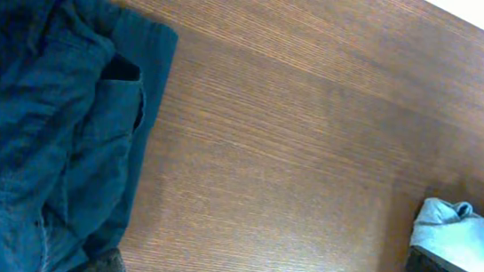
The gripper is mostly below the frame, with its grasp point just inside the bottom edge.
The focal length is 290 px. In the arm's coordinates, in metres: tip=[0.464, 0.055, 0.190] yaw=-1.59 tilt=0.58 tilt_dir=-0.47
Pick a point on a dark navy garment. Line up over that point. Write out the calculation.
Dark navy garment: at (76, 56)
Going straight down, the gripper lands at: (209, 205)
Error right in the picture ≈ -0.093 m
Error up in the picture ≈ 0.102 m
Picture right, in the arm's axes = (cos(yaw), sin(yaw)) = (cos(-1.59), sin(-1.59)) = (-0.019, -1.000)
Picture up, in the arm's axes = (-sin(yaw), cos(yaw)) = (1.000, -0.019)
Move = error right × picture right + error up × picture up = -0.093 × (-0.019, -1.000) + 0.102 × (1.000, -0.019) = (0.104, 0.091) m
Goal = tip + move = (0.464, 0.055) + (0.104, 0.091) = (0.568, 0.146) m
Length of the move = √(0.104² + 0.091²) = 0.138 m
Already lined up (within 0.02 m)? 0.138 ≥ 0.02, so no
